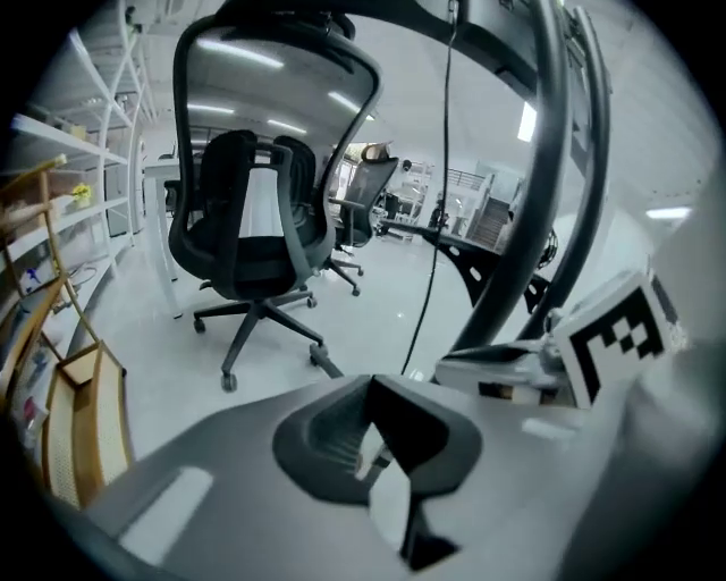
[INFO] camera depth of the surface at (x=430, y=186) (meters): 3.540
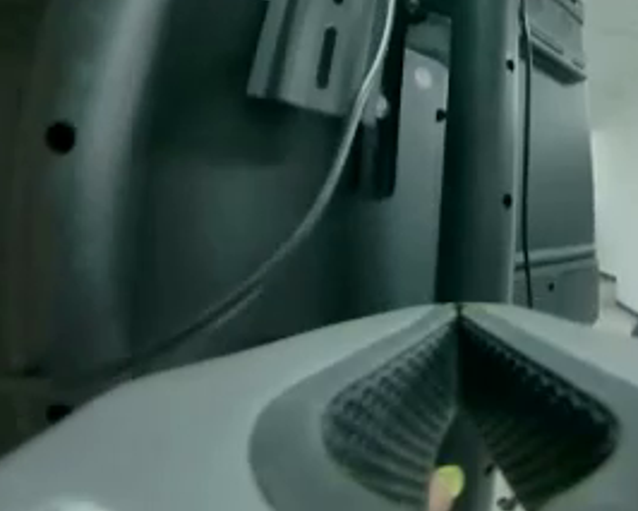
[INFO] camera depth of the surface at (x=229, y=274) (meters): 0.234
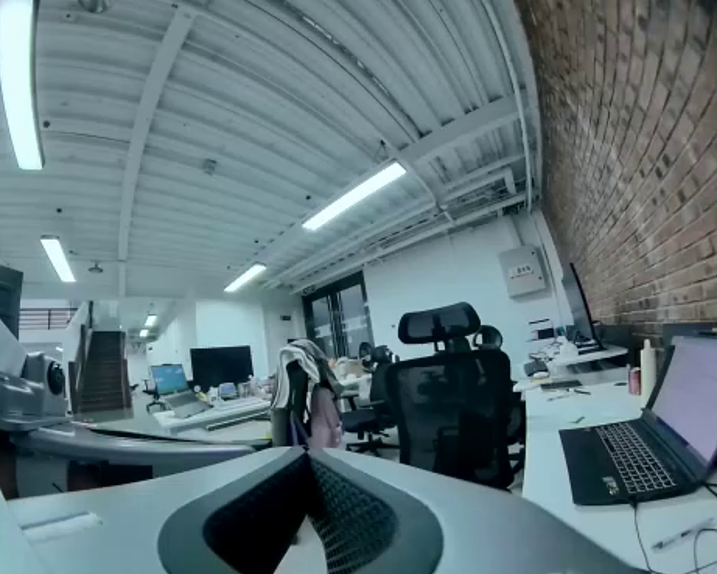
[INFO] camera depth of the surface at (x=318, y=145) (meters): 1.974
